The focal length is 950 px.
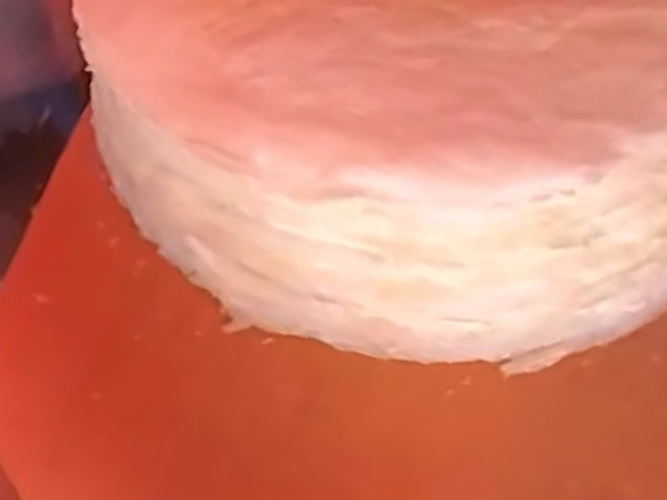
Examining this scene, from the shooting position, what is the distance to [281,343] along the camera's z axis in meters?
0.480

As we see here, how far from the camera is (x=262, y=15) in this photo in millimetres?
472

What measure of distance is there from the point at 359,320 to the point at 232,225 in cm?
7.6

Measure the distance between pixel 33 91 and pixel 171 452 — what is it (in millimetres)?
1181

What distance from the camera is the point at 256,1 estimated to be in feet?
1.574

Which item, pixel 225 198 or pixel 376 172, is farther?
pixel 225 198

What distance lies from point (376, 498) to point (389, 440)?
0.096 ft

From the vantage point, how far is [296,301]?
46.2 centimetres

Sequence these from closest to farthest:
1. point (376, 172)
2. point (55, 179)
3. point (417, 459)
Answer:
point (376, 172) < point (417, 459) < point (55, 179)

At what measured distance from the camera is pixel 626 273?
453mm

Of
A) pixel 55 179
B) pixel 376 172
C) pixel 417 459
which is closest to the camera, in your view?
pixel 376 172

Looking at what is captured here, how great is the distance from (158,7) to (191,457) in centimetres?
22.9

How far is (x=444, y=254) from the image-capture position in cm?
42.3

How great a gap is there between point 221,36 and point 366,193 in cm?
12.4

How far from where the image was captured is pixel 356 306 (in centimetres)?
45.0

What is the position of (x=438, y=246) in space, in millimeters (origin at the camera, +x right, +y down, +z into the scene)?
(45, -1, 420)

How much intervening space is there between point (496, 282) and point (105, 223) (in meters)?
0.220

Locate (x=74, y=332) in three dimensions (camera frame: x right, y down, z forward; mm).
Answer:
(-134, 42, 478)

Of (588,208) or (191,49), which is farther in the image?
(191,49)

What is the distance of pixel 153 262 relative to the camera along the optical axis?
0.511m

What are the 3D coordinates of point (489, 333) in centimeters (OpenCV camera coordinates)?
(7.4, 4.0, 45.8)

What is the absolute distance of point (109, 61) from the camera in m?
0.462
